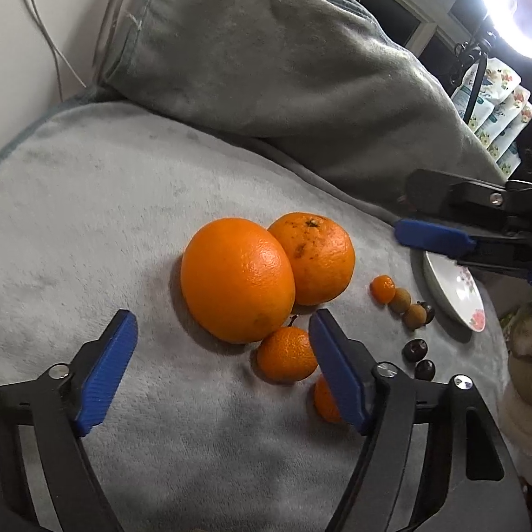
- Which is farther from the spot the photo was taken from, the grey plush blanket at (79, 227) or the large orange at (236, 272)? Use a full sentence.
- Out of the grey plush blanket at (79, 227) and the large orange at (236, 272), the one further from the camera is the grey plush blanket.
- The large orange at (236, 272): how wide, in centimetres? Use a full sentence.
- Side to side, the width of the large orange at (236, 272) is about 5.9 cm.
